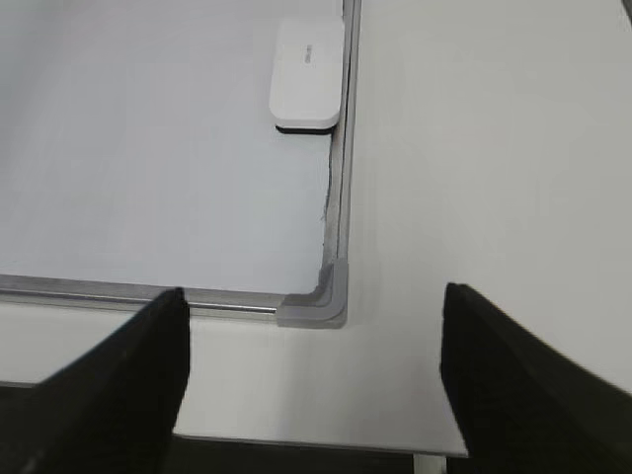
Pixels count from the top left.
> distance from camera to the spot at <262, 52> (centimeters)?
48.1 cm
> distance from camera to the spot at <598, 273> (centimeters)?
34.0 cm
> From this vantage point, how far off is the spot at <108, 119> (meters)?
0.435 m
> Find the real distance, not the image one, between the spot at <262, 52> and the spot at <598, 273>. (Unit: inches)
13.8 in
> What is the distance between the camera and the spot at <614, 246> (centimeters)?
35.0 cm
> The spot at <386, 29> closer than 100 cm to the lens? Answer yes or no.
yes
